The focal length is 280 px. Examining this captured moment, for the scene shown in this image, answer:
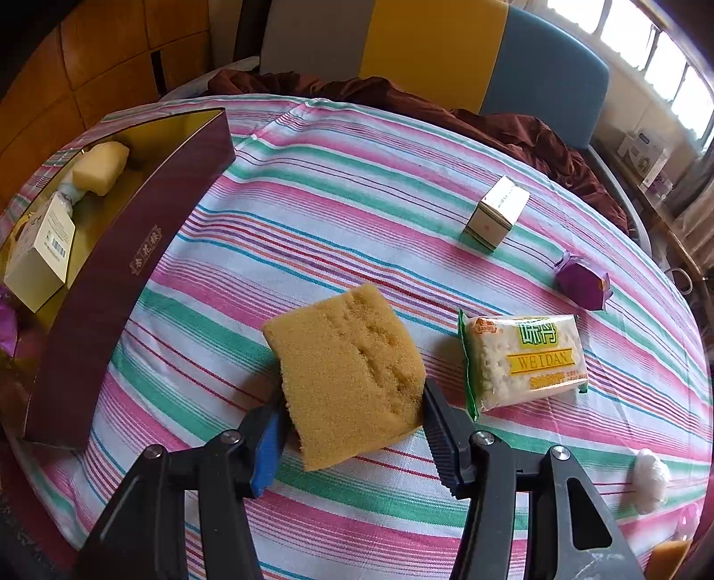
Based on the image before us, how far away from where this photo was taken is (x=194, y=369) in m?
0.122

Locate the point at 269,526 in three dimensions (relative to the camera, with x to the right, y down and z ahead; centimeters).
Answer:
(-3.9, 9.7, 9.2)

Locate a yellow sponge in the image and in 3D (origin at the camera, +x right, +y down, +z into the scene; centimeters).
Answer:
(346, 377), at (-0.3, 2.6, 10.7)

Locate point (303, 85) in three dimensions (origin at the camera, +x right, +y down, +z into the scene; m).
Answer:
(-0.090, -0.393, 0.349)

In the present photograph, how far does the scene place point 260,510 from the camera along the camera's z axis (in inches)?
3.74

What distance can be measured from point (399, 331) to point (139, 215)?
6.34 inches

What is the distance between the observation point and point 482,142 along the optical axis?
0.293 metres

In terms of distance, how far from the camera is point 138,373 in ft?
0.378

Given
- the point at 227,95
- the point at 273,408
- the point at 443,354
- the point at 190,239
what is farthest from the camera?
the point at 227,95

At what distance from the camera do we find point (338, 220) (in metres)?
0.179

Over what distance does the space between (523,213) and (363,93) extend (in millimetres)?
268

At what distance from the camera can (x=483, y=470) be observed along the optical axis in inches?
2.46

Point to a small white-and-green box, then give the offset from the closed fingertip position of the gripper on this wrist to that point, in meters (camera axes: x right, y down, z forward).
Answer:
(496, 214), offset (0.097, -0.104, 0.036)

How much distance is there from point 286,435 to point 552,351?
15.0 cm

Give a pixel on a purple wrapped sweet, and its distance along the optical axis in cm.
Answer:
[580,281], 16.1 cm

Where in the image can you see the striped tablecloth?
(313, 223)

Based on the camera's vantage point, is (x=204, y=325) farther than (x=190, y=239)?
No

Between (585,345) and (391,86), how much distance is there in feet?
1.254

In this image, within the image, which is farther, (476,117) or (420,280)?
(476,117)

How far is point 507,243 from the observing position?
19.5cm

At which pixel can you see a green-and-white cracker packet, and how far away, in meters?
[522, 362], 0.126 meters

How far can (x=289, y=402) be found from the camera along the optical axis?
0.099 metres
